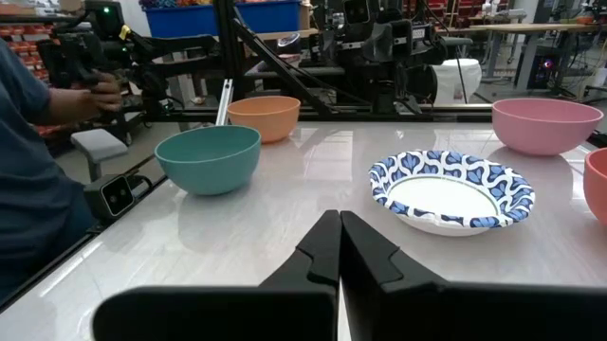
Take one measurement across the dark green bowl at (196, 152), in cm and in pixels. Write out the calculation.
Real span ≈ 13.6 cm
Opposite edges: (158, 160), (258, 160)
Span in pixels = 258 - 158 = 100 px
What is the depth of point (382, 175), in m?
0.410
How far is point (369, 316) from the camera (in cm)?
6.8
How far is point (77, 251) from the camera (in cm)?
36.5
